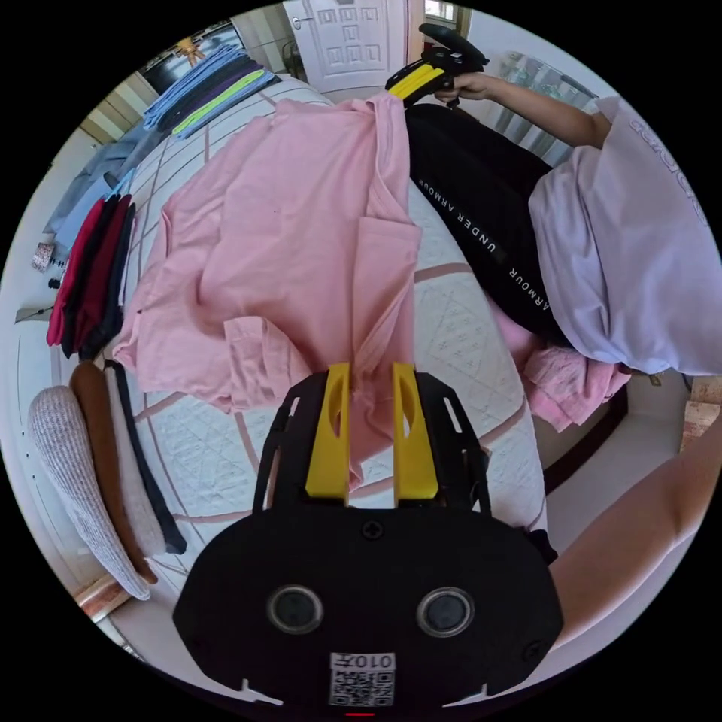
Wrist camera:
farther item, the surface at (x=426, y=266) vs the surface at (x=530, y=301) - the surface at (x=530, y=301)
distance camera to the surface at (x=364, y=495) - 10.5 inches
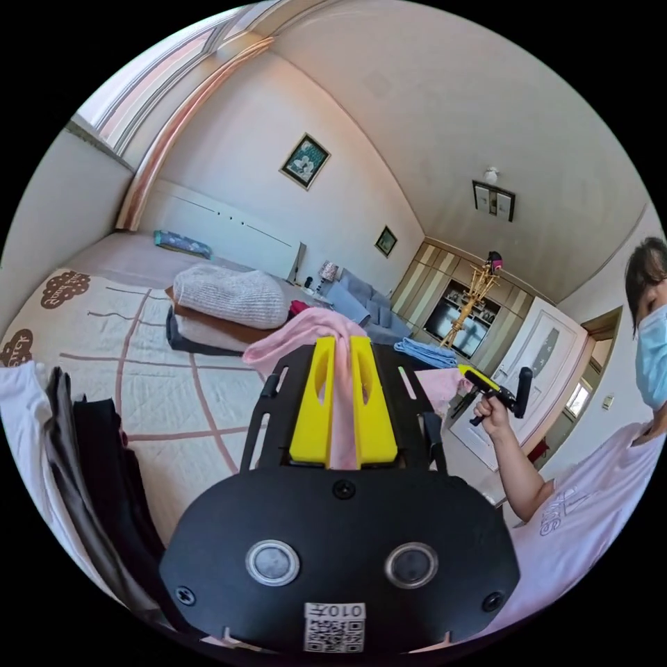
farther item, the surface at (x=358, y=228) vs the surface at (x=284, y=229) - the surface at (x=358, y=228)
distance camera to the surface at (x=240, y=259) - 95.1 inches
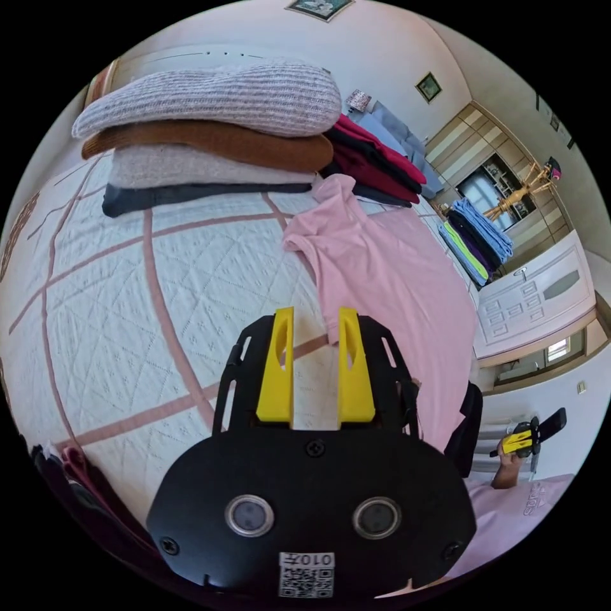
farther item, the surface at (x=434, y=282) vs the surface at (x=410, y=324) - the surface at (x=434, y=282)
distance camera to the surface at (x=174, y=223) - 9.1 inches
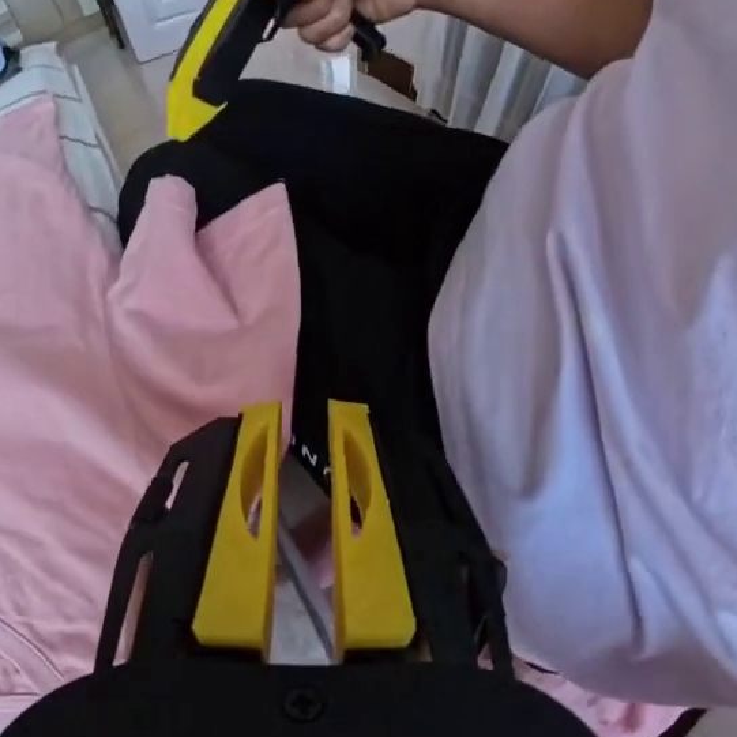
farther item, the surface at (x=161, y=617) vs the surface at (x=598, y=600) - the surface at (x=598, y=600)
distance camera to the surface at (x=70, y=160) - 16.2 inches
